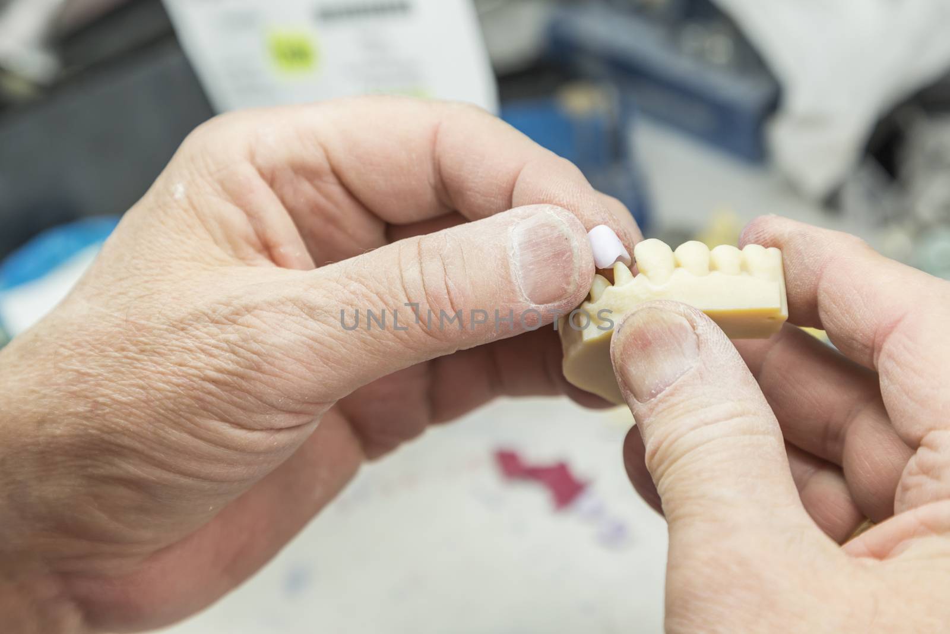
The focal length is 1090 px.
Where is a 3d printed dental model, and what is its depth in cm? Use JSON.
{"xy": [674, 280], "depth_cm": 22.3}
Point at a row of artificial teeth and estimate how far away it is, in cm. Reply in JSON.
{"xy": [692, 262], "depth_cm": 22.5}
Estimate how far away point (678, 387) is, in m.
0.20
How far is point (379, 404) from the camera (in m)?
0.29
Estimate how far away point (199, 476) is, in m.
0.23
